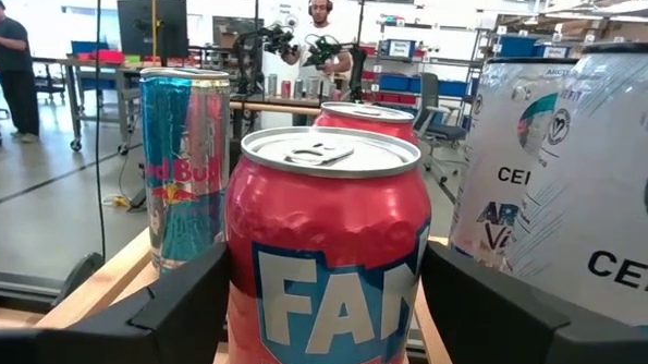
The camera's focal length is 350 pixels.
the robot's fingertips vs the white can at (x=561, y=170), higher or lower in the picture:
Lower
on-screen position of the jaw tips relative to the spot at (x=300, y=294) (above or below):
Above
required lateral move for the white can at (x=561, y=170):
Right
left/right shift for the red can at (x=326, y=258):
Left 0.3 centimetres
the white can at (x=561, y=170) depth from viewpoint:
10.5 centimetres
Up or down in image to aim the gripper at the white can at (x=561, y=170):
Up
